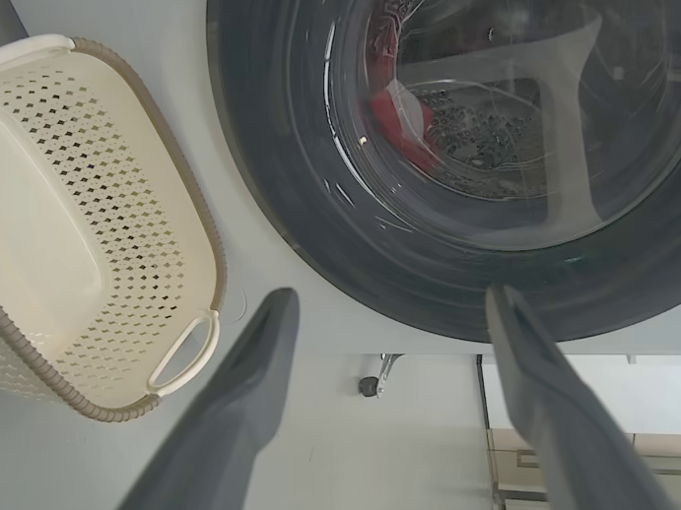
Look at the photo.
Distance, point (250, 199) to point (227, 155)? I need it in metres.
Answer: 0.047 meters
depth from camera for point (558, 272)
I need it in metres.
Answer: 0.432 meters
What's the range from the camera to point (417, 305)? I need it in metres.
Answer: 0.472 meters
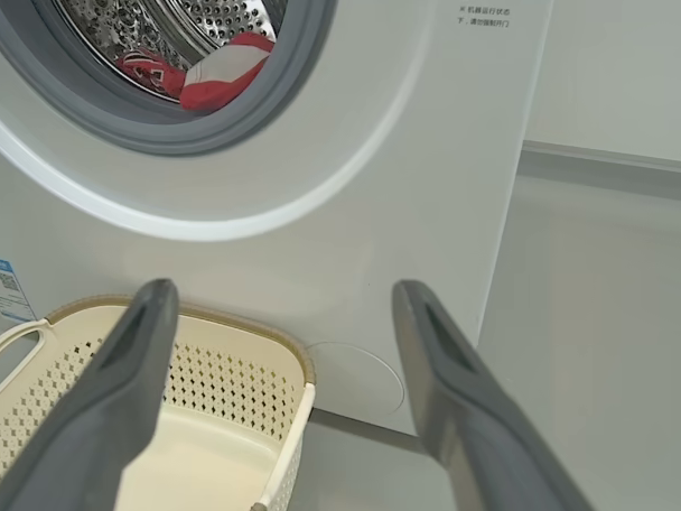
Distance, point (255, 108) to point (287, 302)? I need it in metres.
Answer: 0.175 meters
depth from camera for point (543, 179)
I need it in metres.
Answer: 1.100 meters
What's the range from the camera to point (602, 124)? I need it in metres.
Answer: 0.969 meters
